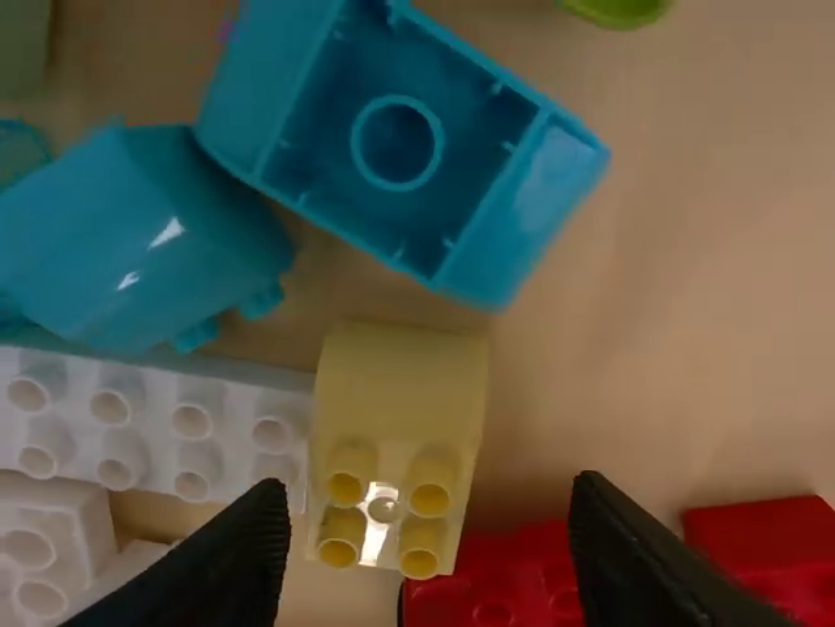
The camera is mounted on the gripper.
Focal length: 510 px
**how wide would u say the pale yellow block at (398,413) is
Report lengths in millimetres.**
Maybe 30 millimetres.

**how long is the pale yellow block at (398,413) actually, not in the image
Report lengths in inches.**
1.9 inches or so.

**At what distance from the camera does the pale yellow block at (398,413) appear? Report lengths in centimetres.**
Maybe 9.1 centimetres.

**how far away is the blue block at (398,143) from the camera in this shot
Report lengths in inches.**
Around 2.9 inches.

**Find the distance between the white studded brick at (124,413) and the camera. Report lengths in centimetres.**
The depth is 10.2 centimetres.

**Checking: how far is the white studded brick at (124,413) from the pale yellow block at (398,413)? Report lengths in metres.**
They're about 0.057 metres apart.

